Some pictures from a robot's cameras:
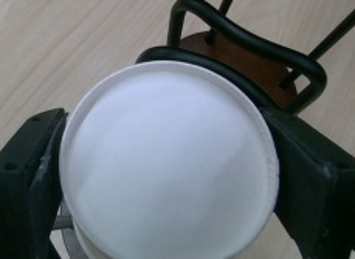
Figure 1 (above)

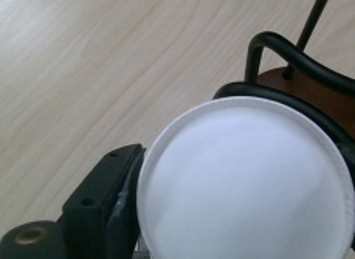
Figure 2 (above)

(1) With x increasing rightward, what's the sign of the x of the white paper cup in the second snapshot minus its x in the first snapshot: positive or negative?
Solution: positive
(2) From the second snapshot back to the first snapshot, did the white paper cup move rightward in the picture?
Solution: no
